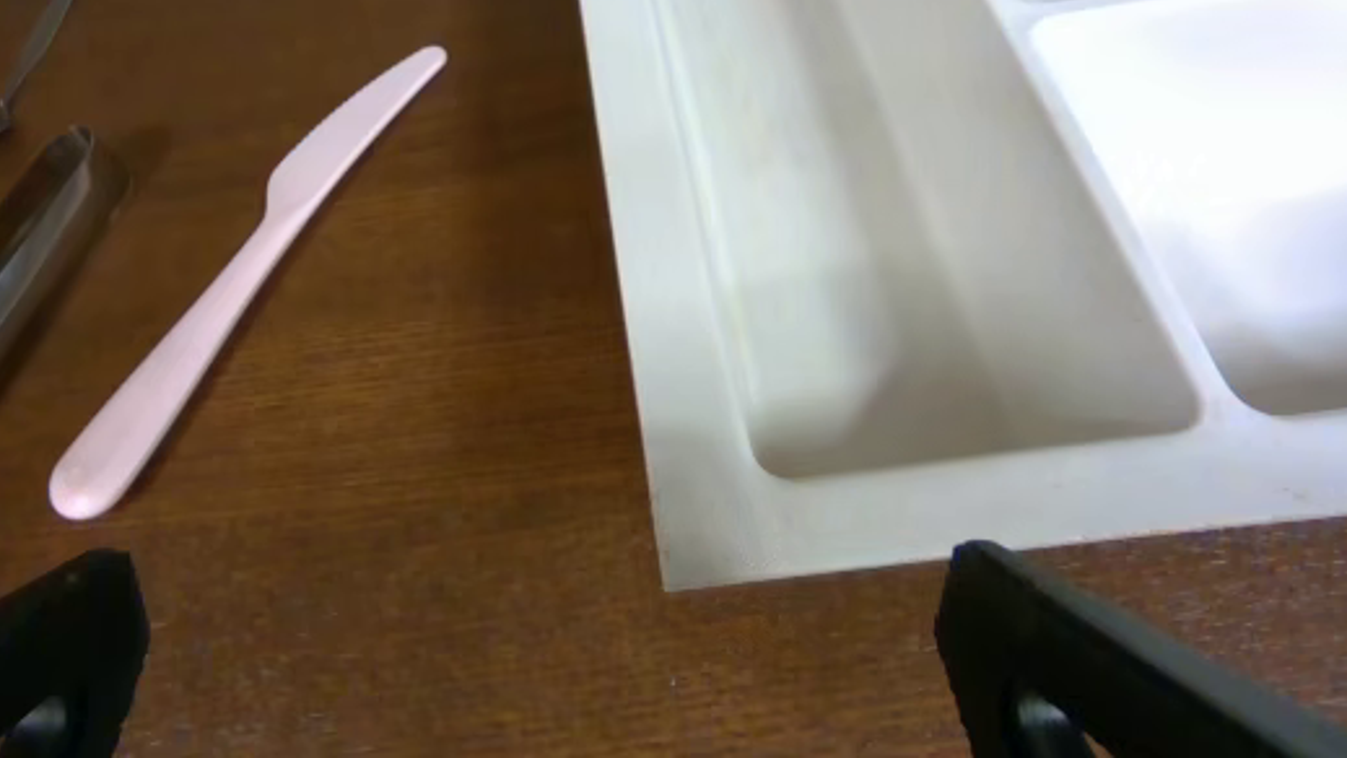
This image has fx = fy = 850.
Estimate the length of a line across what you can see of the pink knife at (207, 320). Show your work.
Real span ≈ 16.4 cm
Endpoints: (63, 514), (398, 65)
Span in pixels = √((398 - 63)² + (514 - 65)²) = 560 px
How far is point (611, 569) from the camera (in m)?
0.19
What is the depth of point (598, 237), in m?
0.23
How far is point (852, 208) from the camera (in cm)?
22.3
